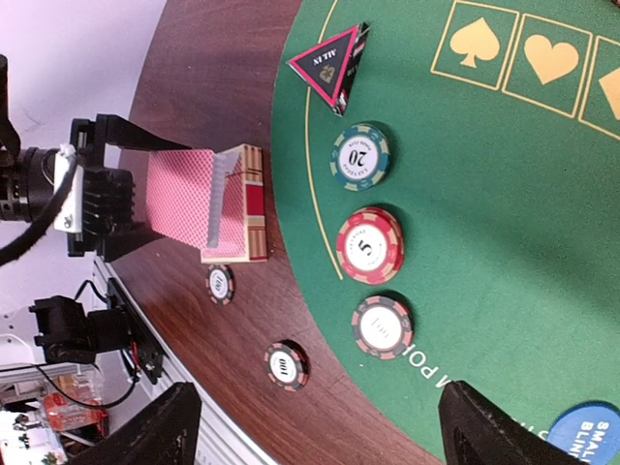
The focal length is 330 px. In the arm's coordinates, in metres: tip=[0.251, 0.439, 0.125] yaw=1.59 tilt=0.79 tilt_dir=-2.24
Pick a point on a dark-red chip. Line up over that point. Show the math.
Dark-red chip: pixel (383, 326)
Spot straight below the gripper: (433, 329)
Gap right in the picture ≈ -0.029 m
Gap up in the picture ≈ 0.001 m
Picture right, in the arm's axes = (cos(yaw), sin(yaw)) = (cos(1.59), sin(1.59)) = (-0.019, 1.000)
Picture up, in the arm's axes = (-sin(yaw), cos(yaw)) = (-1.000, -0.019)
Move = gap right · picture right + gap up · picture up = -0.029 · (-0.019, 1.000) + 0.001 · (-1.000, -0.019) = (0.000, -0.029) m
New position = tip + move = (0.251, 0.439) + (0.000, -0.029) = (0.251, 0.410) m
Distance to move = √(0.000² + (-0.029)²) = 0.029 m
Lined up to begin with (within 0.02 m)? 0.029 ≥ 0.02, so no
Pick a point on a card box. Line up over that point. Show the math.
Card box: pixel (244, 204)
Spot straight below the gripper: (433, 329)
Gap right in the picture ≈ -0.133 m
Gap up in the picture ≈ 0.083 m
Picture right, in the arm's axes = (cos(yaw), sin(yaw)) = (cos(1.59), sin(1.59)) = (-0.019, 1.000)
Picture up, in the arm's axes = (-sin(yaw), cos(yaw)) = (-1.000, -0.019)
Move = gap right · picture right + gap up · picture up = -0.133 · (-0.019, 1.000) + 0.083 · (-1.000, -0.019) = (-0.080, -0.135) m
New position = tip + move = (0.251, 0.439) + (-0.080, -0.135) = (0.171, 0.304) m
Distance to move = √((-0.080)² + (-0.135)²) = 0.157 m
Lined up to begin with (within 0.02 m)? 0.157 ≥ 0.02, so no
